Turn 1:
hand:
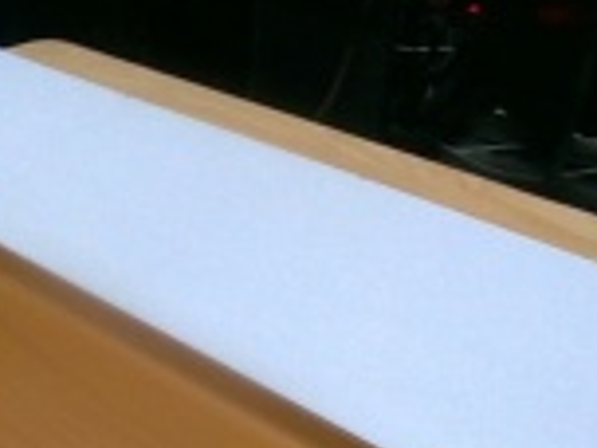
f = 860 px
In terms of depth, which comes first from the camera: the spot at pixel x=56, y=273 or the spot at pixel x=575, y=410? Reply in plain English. The nearer to the camera, of the spot at pixel x=56, y=273 and the spot at pixel x=575, y=410, is the spot at pixel x=575, y=410.
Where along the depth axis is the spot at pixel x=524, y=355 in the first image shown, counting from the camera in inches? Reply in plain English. In camera coordinates, the spot at pixel x=524, y=355 in the first image shown has a depth of 15.1 inches.
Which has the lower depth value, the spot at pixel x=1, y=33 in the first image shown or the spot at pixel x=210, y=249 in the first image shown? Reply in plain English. Of the spot at pixel x=1, y=33 in the first image shown and the spot at pixel x=210, y=249 in the first image shown, the lower depth value goes to the spot at pixel x=210, y=249 in the first image shown.
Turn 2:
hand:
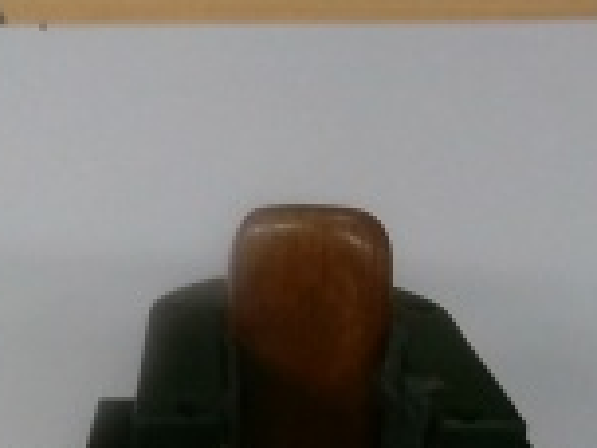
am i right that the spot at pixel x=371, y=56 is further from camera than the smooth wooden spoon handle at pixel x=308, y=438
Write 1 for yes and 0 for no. 1
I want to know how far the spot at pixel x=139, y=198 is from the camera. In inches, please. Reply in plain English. The spot at pixel x=139, y=198 sits 10.0 inches from the camera.
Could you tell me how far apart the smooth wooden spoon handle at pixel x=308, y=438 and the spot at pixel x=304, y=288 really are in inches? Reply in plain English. Going straight from the smooth wooden spoon handle at pixel x=308, y=438 to the spot at pixel x=304, y=288 covers 0.6 inches.
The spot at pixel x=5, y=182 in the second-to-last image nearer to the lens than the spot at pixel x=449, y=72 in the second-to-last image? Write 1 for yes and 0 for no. 1
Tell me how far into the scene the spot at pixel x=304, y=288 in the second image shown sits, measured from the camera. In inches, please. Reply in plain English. The estimated depth of the spot at pixel x=304, y=288 in the second image shown from the camera is 3.3 inches.
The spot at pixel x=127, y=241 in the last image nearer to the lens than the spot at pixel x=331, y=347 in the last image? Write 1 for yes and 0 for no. 0
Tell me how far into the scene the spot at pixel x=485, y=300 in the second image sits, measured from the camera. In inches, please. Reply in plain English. Looking through the camera, the spot at pixel x=485, y=300 in the second image is about 9.3 inches away.
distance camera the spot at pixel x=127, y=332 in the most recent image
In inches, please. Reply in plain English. Relative to the camera, the spot at pixel x=127, y=332 in the most recent image sits at a depth of 9.0 inches.
